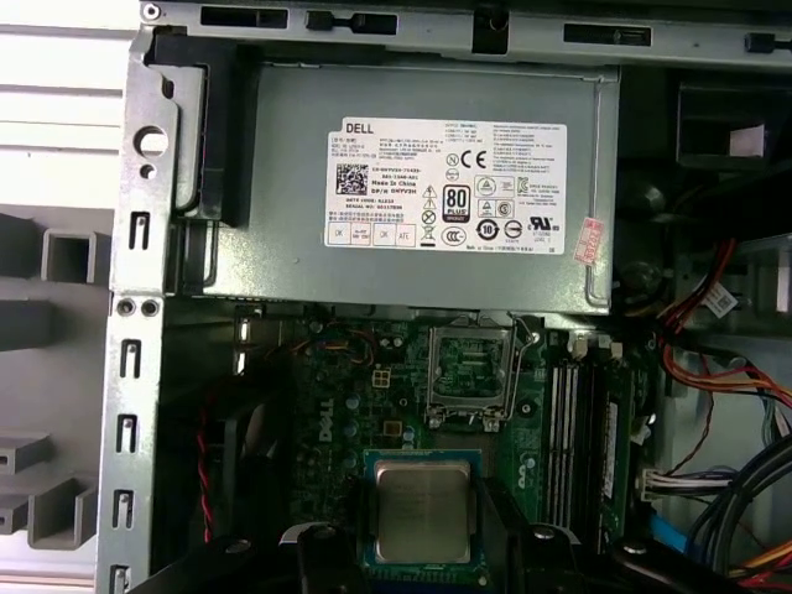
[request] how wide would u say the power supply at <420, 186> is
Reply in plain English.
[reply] The power supply at <420, 186> is roughly 7.8 cm across.
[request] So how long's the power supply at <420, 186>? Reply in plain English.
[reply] The real-world length of the power supply at <420, 186> comes to approximately 11.8 cm.
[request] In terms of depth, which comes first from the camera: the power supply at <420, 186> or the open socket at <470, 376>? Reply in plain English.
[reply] Of the power supply at <420, 186> and the open socket at <470, 376>, the shallower in depth is the power supply.
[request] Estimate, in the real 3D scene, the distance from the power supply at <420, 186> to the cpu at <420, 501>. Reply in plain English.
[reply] The distance of the power supply at <420, 186> from the cpu at <420, 501> is about 10.0 cm.
